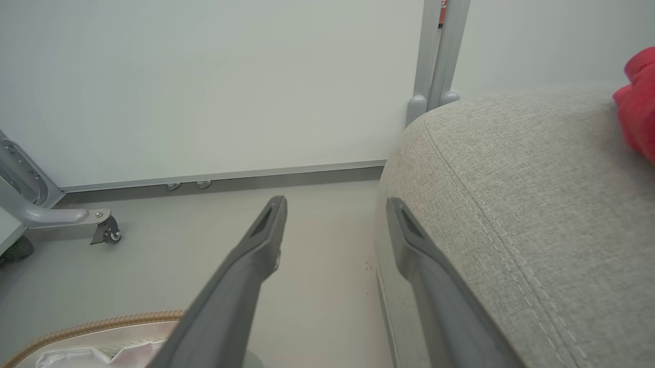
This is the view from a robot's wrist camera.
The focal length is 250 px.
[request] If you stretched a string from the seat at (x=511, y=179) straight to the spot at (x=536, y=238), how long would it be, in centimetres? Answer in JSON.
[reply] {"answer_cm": 4.5}
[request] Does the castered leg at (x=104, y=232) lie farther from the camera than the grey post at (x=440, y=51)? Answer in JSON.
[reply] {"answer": true}
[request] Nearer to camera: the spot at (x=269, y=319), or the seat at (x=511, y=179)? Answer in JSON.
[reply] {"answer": "seat at (x=511, y=179)"}
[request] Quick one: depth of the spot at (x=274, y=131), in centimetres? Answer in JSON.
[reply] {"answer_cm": 56.1}
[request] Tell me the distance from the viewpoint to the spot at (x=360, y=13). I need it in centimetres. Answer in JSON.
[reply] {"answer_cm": 42.4}
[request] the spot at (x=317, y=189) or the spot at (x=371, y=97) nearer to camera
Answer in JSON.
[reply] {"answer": "spot at (x=371, y=97)"}
